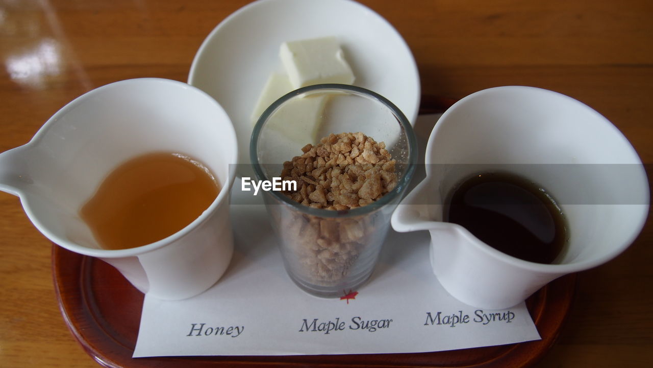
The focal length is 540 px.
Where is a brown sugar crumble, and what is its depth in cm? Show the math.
Position in the image: (335, 190)
Edges: (317, 284), (354, 133)
Size in pixels = √((354 − 317)² + (284 − 133)²) = 155 px
Physical size ≈ 4.7 cm
Distance = focal length × physical size / size in pixels = 540 × 4.7 / 155 = 16.4 cm
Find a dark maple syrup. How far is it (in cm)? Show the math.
Position in the image: (510, 216)
Edges: (452, 191), (566, 241)
Size in pixels = √((566 − 452)² + (241 − 191)²) = 124 px
Physical size ≈ 4.2 cm
Distance = focal length × physical size / size in pixels = 540 × 4.2 / 124 = 18.3 cm
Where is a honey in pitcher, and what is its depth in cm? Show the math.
Position in the image: (149, 200)
Edges: (89, 226), (210, 174)
Size in pixels = √((210 − 89)² + (226 − 174)²) = 132 px
Physical size ≈ 4.5 cm
Distance = focal length × physical size / size in pixels = 540 × 4.5 / 132 = 18.4 cm
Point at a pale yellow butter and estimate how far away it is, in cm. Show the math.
Position in the image: (315, 62)
Edges: (279, 55), (351, 68)
Size in pixels = √((351 − 279)² + (68 − 55)²) = 73 px
Physical size ≈ 3.0 cm
Distance = focal length × physical size / size in pixels = 540 × 3.0 / 73 = 22.2 cm
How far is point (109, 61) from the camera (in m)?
0.253
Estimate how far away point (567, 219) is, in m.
0.182
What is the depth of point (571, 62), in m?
0.250
